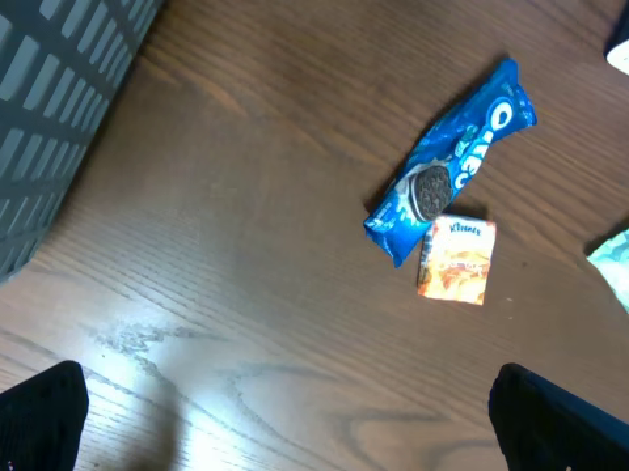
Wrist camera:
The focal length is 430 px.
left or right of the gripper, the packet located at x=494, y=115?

Right

